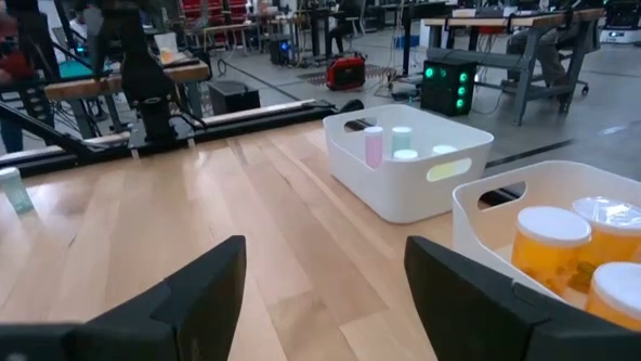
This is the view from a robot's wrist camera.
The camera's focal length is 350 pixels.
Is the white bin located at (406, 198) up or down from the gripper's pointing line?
Down.
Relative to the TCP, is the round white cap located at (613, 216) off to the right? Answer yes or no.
Yes.
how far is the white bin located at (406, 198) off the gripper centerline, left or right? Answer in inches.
4.3 inches to the right.
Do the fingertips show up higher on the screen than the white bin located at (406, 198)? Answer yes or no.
No.
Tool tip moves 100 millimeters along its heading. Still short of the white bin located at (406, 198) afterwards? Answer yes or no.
Yes.
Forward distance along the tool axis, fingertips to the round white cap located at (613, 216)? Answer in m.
About 0.142 meters.
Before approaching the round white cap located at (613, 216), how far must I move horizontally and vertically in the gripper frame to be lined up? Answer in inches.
8.9 inches to the right and 1.9 inches down.
